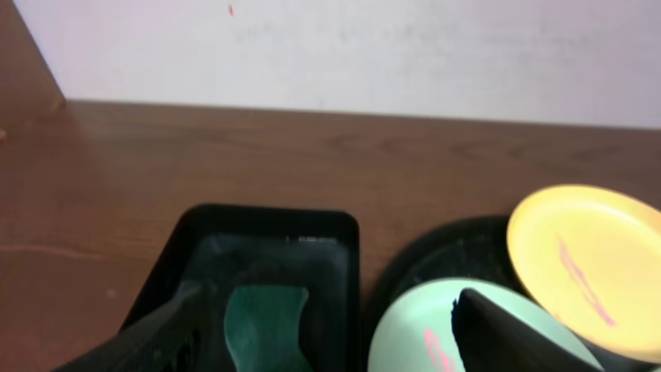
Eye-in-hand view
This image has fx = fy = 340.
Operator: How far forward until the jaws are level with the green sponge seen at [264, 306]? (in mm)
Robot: Around 139 millimetres to go.
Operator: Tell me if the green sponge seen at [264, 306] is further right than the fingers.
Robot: Nope.
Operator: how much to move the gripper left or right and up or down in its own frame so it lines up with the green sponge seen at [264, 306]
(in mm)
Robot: Move 57 millimetres to the left and 143 millimetres down.
